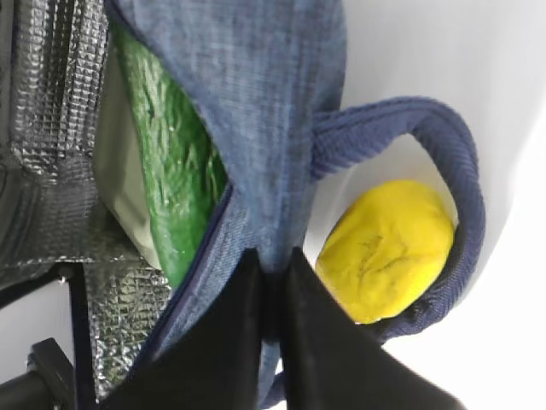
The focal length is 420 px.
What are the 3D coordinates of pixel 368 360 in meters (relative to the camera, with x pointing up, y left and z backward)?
(-0.028, -0.015, -0.069)

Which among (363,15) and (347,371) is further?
(363,15)

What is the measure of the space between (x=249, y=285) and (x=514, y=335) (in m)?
0.139

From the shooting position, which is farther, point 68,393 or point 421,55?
point 68,393

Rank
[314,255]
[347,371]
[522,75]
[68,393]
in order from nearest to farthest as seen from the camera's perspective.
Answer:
[347,371], [522,75], [314,255], [68,393]

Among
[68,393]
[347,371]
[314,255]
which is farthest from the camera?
[68,393]

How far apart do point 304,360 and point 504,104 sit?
139 millimetres

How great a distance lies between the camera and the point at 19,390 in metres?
0.442

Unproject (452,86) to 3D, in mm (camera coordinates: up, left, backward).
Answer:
(43, -73, -174)

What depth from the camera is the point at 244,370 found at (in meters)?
0.067

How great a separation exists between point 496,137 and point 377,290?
0.076 metres

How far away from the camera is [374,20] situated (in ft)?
0.620

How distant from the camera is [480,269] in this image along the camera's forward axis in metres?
0.180

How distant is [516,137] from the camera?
0.530ft

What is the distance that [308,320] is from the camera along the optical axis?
81 millimetres

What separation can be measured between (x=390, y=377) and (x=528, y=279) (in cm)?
13.5

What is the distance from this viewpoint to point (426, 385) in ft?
0.197

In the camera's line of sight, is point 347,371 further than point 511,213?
No

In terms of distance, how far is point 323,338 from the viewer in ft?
0.246

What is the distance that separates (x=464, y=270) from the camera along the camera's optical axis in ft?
0.564

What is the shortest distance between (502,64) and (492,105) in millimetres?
15

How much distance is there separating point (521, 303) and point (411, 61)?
11.1 cm

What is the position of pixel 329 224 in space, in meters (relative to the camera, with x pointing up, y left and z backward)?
(-0.019, -0.030, -0.225)
